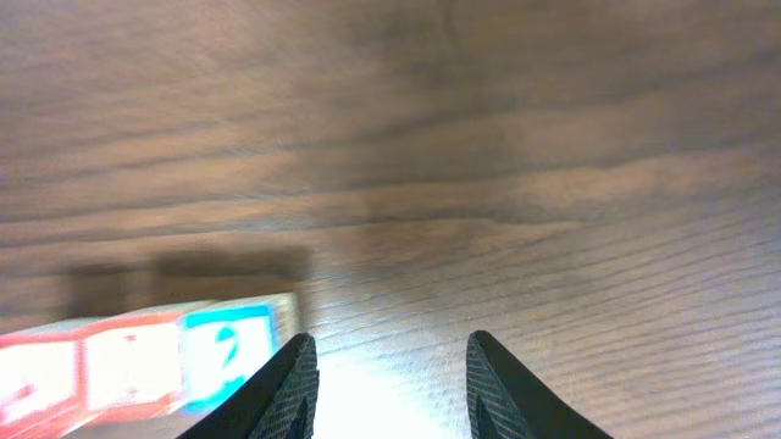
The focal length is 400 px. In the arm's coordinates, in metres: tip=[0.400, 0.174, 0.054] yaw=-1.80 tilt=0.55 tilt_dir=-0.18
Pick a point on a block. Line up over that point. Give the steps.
Block: pixel (237, 329)
Going straight down, the gripper lands at: (392, 325)
Gap right in the picture ≈ -0.048 m
Gap up in the picture ≈ 0.003 m
Picture right, in the arm's axes = (cos(yaw), sin(yaw)) = (cos(-1.80), sin(-1.80)) = (-0.227, -0.974)
Picture up, in the arm's axes = (-sin(yaw), cos(yaw)) = (0.974, -0.227)
Move = gap right * picture right + gap up * picture up = -0.048 * (-0.227, -0.974) + 0.003 * (0.974, -0.227) = (0.014, 0.046) m
New position = tip + move = (0.400, 0.174) + (0.014, 0.046) = (0.414, 0.220) m
Length of the move = sqrt(0.014^2 + 0.046^2) = 0.048 m
Lined up to begin with (within 0.02 m)? 0.048 >= 0.02, so no
